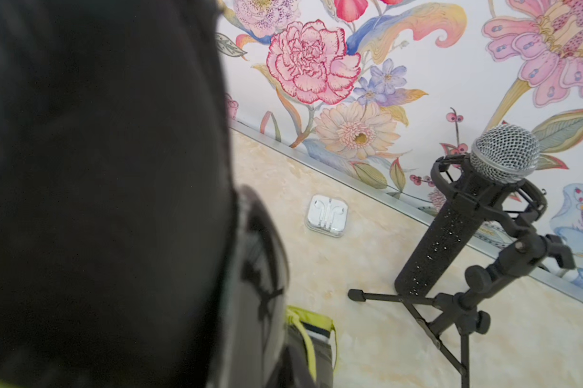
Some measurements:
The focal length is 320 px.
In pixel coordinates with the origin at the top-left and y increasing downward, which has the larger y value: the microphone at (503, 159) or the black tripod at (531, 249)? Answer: The black tripod
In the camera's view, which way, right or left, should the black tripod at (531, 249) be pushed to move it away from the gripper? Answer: Right
